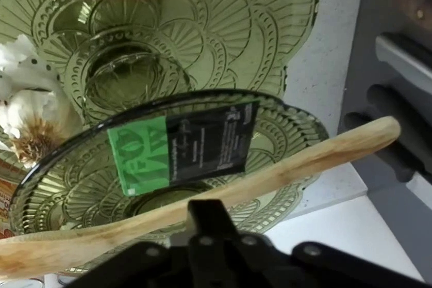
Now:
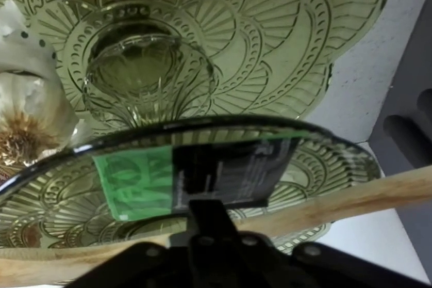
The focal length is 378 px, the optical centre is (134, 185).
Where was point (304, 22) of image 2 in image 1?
[257, 34]
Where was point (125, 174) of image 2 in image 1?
[132, 145]
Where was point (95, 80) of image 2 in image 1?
[92, 96]
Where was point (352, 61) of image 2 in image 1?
[308, 69]
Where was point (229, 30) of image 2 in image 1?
[198, 45]
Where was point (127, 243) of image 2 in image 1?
[135, 219]
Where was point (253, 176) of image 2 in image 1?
[229, 140]
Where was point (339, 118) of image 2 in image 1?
hidden
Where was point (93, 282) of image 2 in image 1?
on the gripper
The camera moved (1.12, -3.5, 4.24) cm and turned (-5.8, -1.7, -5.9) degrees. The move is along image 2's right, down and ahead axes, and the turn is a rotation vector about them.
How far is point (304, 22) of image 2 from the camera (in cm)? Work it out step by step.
Same point in image 1: (257, 34)
Lens distortion: small
With the camera's turn undone = (257, 34) rotated by (5.8, 1.7, 5.9) degrees = (293, 1)
Disparity in y = 1 - 22 = -21 px
Pixels from centre = 1 - 185 = -184 px
Depth = (focal length * move down - pixels from centre * move ahead) / disparity = (378 * (-3.5) - (-184) * 4.24) / (-21) = (-1323 - (-780.16)) / (-21) = -542.84 / (-21) = 25.8 cm
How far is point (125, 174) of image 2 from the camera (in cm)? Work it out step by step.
Same point in image 1: (132, 145)
Lens distortion: small
With the camera's turn undone = (132, 145) rotated by (5.8, 1.7, 5.9) degrees = (149, 106)
Disparity in y = 106 - 174 = -68 px
Pixels from centre = 106 - 185 = -79 px
Depth = (focal length * move down - pixels from centre * move ahead) / disparity = (378 * (-3.5) - (-79) * 4.24) / (-68) = (-1323 - (-334.96)) / (-68) = -988.04 / (-68) = 14.5 cm
